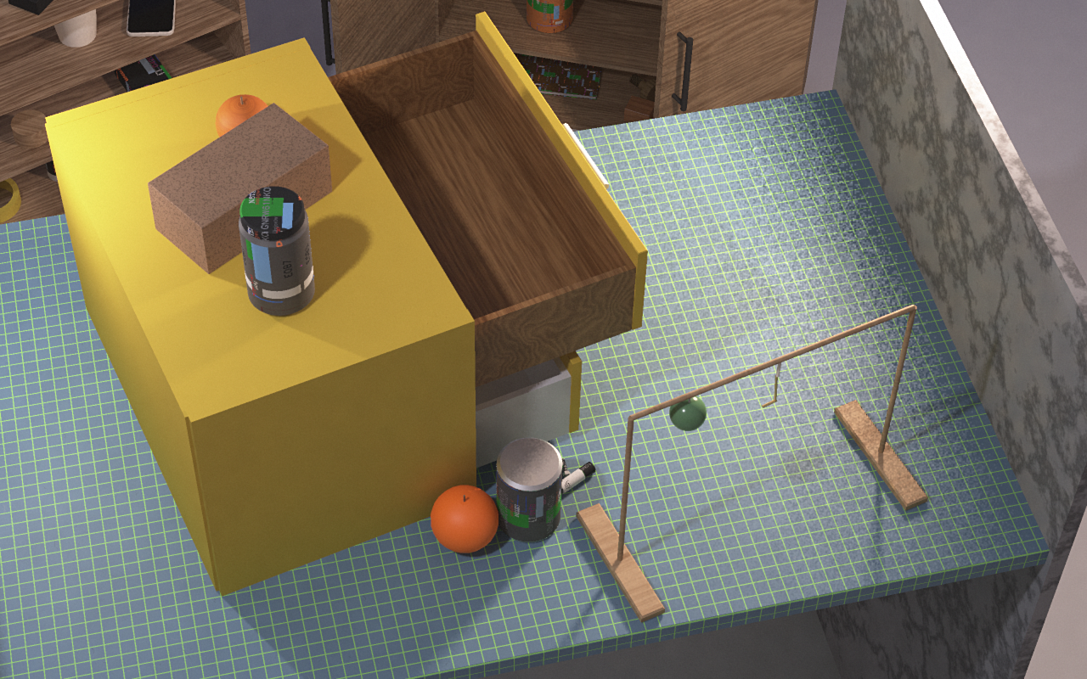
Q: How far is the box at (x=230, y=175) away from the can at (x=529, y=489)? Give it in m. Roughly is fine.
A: about 0.5 m
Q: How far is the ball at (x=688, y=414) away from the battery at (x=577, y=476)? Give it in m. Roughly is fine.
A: about 0.3 m
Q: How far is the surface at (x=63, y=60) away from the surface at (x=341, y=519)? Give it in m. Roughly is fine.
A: about 1.4 m
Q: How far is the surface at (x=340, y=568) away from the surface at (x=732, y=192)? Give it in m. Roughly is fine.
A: about 0.8 m
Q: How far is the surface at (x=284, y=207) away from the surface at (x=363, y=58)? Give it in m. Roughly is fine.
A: about 1.7 m
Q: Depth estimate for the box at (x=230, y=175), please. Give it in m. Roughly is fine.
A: about 2.3 m
